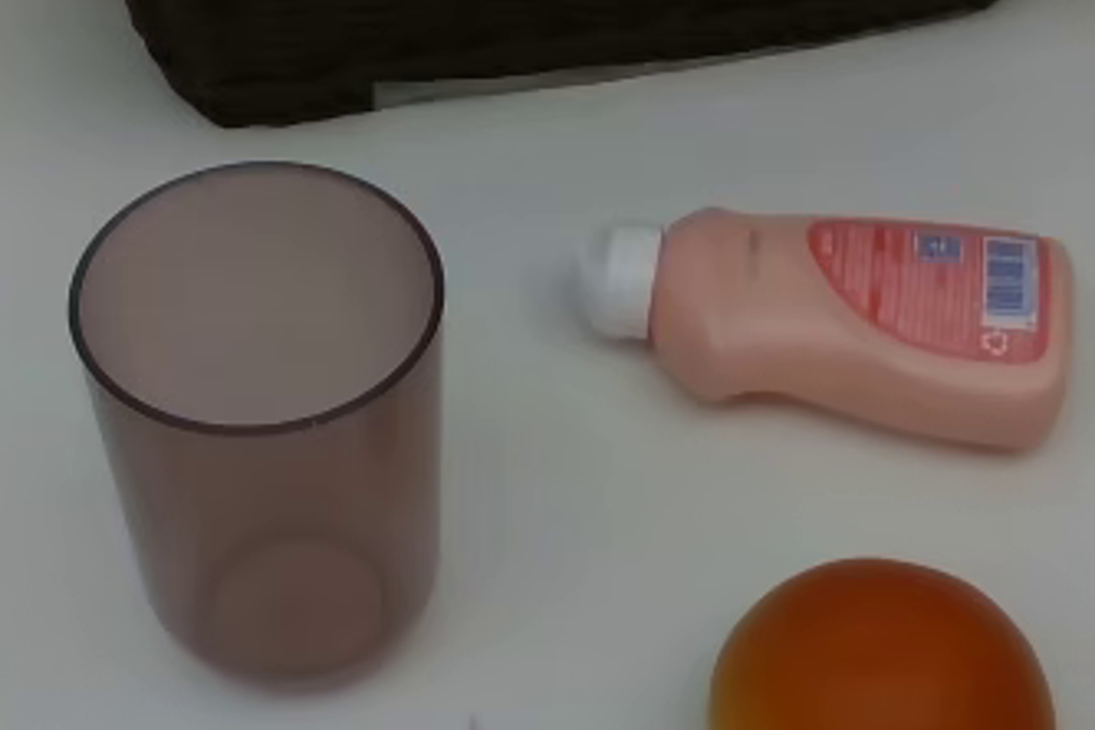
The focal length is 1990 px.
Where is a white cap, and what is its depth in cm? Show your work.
Location: (619, 261)
Edges: (609, 333), (624, 225)
Apparent span = √((624 − 609)² + (333 − 225)²) = 109 px
Actual span ≈ 2.6 cm
Distance from the camera = focal length × actual span / apparent span = 1990 × 2.6 / 109 = 47.5 cm
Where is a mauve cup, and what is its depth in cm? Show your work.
Location: (254, 310)
Edges: (256, 166), (256, 679)
Apparent span = 679 − 166 = 513 px
Actual span ≈ 10.7 cm
Distance from the camera = focal length × actual span / apparent span = 1990 × 10.7 / 513 = 41.5 cm
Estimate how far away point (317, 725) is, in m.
0.425
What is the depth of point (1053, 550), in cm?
45.2
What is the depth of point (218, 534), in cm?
37.0
